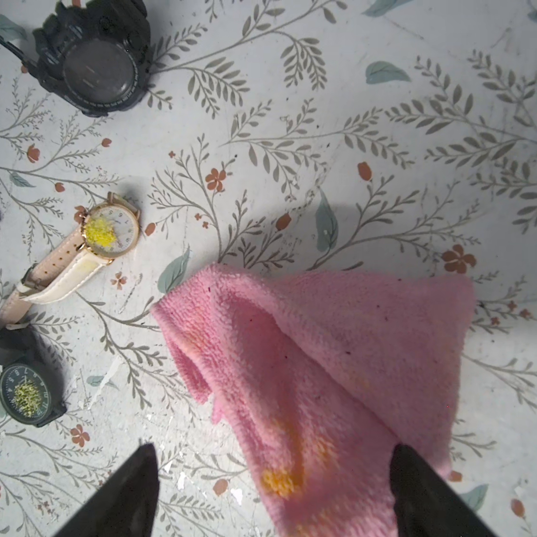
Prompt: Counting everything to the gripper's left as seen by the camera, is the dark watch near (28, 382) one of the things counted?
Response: yes

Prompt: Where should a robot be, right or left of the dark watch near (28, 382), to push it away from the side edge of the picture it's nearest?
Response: left

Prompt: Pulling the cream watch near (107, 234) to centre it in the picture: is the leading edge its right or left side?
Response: right

